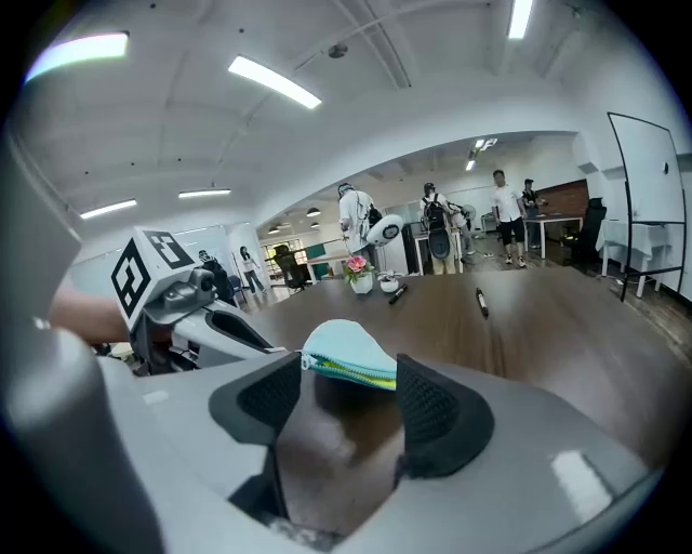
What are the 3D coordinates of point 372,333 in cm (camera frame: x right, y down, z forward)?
(5.3, 13.4, 35.7)

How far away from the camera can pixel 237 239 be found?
424.5cm

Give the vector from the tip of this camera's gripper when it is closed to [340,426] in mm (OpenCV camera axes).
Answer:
(-5, 139, 55)

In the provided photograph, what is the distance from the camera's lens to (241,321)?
163mm

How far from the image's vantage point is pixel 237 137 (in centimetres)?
235.4

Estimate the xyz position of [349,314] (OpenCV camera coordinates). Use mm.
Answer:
(1, 119, 483)

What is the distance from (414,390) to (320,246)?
3.585m

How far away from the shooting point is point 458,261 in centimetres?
238.3

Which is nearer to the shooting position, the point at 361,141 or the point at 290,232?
the point at 361,141

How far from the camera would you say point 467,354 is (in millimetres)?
219

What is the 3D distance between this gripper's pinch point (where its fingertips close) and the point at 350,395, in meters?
0.161

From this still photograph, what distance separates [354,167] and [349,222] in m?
1.608

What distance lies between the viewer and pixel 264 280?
16.021 feet

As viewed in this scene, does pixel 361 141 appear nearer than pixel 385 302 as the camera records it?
No

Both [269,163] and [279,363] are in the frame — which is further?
[269,163]

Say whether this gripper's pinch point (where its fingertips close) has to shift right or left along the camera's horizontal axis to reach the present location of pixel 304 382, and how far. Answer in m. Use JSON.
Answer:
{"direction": "left", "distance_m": 0.072}

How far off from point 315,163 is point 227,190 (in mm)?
2122

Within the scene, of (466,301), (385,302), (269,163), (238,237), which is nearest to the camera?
(466,301)

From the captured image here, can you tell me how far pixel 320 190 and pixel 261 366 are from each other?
3663mm

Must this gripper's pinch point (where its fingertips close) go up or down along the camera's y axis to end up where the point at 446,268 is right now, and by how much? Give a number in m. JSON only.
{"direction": "up", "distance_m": 0.146}

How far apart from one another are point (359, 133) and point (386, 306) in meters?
3.195

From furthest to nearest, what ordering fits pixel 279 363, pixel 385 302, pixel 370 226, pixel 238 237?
pixel 238 237 → pixel 370 226 → pixel 385 302 → pixel 279 363

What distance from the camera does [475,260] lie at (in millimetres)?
2839

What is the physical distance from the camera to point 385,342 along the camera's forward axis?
31.5 cm

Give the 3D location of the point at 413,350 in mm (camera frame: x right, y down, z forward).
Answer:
(117, 138, 272)

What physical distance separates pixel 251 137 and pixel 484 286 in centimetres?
436.7

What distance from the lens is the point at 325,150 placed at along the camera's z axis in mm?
2764
